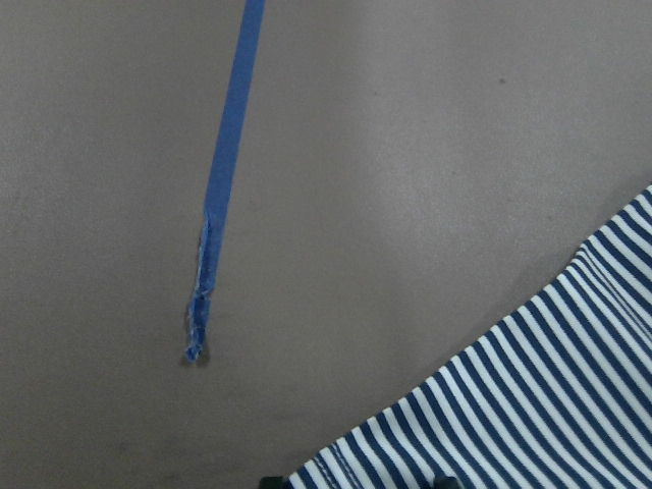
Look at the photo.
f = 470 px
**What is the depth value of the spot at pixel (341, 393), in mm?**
167 millimeters

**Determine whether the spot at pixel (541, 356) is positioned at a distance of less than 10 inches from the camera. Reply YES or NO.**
YES

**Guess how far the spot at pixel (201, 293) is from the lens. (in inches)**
7.1 inches

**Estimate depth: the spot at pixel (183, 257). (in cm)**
18.5 centimeters

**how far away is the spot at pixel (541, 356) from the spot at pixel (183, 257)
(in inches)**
5.5 inches

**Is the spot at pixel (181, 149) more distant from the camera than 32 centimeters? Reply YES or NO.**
NO

